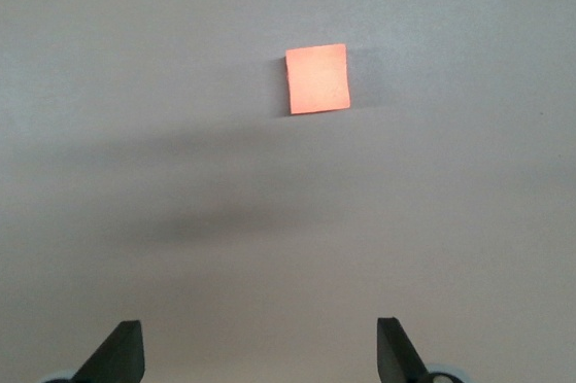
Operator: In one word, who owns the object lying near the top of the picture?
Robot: Unknown
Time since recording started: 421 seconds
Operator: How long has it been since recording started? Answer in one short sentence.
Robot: It has been 421 seconds since recording started.
Operator: Quick sanity check: is the orange block at (316,78) closer than 13 cm to the end effector tips? True or false?
Robot: False
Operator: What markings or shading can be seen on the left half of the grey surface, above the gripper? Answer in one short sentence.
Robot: It has soft, blurry dark streaks across it.
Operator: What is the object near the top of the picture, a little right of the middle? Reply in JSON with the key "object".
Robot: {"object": "orange block"}
